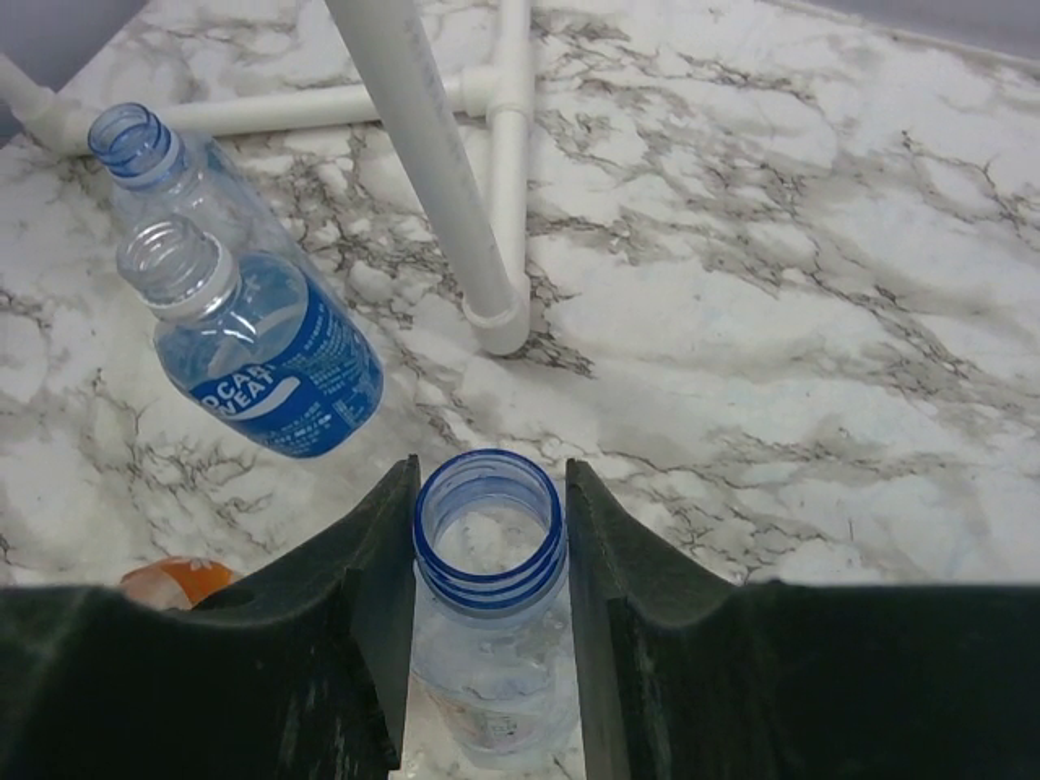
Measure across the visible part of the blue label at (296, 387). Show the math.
Real span ~ 6.1 cm
Opposite edges: (246, 436), (357, 331)
Span in pixels = sqrt((357 - 246)**2 + (436 - 331)**2) = 153 px
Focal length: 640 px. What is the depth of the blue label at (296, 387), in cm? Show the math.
Depth = focal length * real span / span in pixels = 640 * 6.1 / 153 = 25.5 cm
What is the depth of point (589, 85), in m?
0.47
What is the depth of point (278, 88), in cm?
51.7
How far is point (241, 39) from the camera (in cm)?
54.8
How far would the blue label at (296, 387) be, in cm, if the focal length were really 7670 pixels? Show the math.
Depth = focal length * real span / span in pixels = 7670 * 6.1 / 153 = 305.8 cm
